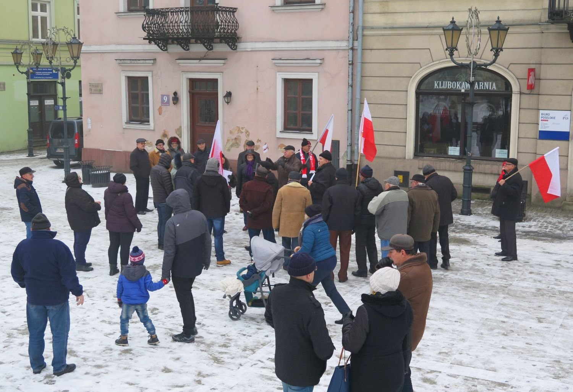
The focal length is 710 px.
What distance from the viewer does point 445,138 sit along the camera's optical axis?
18.7 m

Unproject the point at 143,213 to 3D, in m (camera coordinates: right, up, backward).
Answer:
(-3.30, -0.40, -16.33)

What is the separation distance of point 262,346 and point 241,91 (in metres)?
13.6

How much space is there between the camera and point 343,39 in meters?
19.1

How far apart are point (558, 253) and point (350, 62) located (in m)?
8.32

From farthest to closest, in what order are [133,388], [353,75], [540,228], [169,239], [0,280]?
[353,75]
[540,228]
[0,280]
[169,239]
[133,388]

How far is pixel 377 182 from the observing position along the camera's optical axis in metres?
11.1

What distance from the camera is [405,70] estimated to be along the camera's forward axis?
18.6 meters

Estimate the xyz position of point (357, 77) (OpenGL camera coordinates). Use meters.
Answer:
(1.91, 3.16, -19.00)

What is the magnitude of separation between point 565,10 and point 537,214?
466 centimetres

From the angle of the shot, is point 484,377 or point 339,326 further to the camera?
point 339,326

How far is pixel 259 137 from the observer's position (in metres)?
20.9

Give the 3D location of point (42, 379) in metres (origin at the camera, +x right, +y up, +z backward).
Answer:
(-2.58, -1.94, -7.51)

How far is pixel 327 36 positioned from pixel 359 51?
1043 mm

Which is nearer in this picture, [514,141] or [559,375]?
[559,375]

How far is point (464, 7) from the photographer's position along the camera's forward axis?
57.8ft

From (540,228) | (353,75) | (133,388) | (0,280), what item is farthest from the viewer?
(353,75)

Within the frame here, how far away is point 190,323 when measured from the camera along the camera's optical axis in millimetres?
8555

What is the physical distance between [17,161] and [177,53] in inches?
351

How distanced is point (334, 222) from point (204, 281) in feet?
7.34

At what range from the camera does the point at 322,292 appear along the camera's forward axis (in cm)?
1052

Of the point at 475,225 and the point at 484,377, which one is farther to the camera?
the point at 475,225

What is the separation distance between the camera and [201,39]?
68.9 ft
